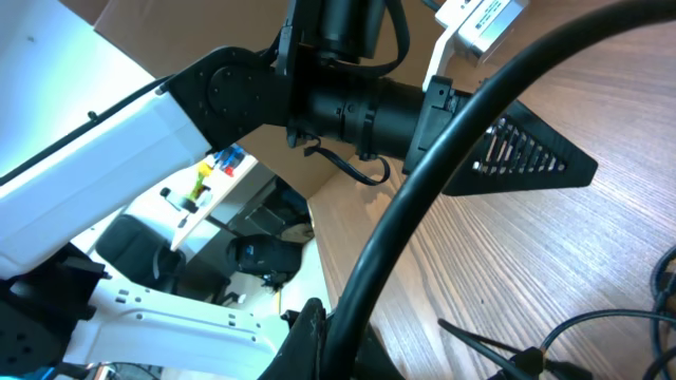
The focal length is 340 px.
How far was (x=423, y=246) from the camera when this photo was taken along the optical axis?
1.767 feet

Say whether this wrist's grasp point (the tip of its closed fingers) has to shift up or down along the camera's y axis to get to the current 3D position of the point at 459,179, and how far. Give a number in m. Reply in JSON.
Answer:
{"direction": "up", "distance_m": 0.040}

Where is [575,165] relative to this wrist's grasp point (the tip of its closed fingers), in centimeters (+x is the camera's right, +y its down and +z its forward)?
(13.2, -4.8, 9.1)

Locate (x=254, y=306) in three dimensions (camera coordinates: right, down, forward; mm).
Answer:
(-590, 862, 2508)

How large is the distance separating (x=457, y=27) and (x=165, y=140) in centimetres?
20.9

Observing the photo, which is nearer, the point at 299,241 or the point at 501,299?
the point at 501,299

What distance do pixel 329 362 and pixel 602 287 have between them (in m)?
0.387

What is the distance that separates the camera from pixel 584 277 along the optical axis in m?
0.353

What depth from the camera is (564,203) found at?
0.413 m

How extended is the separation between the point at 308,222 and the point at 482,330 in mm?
2254

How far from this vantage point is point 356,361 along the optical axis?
6.2 centimetres

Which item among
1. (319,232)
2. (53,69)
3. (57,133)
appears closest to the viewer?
(319,232)

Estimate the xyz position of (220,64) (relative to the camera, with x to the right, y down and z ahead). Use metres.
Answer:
(-0.076, -0.083, 0.226)

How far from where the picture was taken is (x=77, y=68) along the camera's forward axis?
2.214 meters

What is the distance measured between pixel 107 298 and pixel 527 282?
0.435 m

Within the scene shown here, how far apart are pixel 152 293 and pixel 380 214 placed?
0.430 meters

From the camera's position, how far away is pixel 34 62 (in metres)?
2.173

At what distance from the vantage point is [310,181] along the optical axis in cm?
90.9

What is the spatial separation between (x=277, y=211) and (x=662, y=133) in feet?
8.069

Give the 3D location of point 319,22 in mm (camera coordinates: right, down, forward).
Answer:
(-11, -120, 245)

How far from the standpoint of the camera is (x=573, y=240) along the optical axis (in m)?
0.383

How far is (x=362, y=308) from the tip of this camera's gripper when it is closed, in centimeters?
3.2

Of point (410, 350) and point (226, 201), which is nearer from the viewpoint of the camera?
point (410, 350)

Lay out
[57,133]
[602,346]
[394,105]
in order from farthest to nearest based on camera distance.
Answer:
1. [57,133]
2. [602,346]
3. [394,105]

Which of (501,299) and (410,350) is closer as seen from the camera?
(501,299)

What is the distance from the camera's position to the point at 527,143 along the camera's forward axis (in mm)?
189

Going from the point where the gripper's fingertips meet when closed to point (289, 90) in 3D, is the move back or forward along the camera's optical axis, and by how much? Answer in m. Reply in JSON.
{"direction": "forward", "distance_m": 0.145}
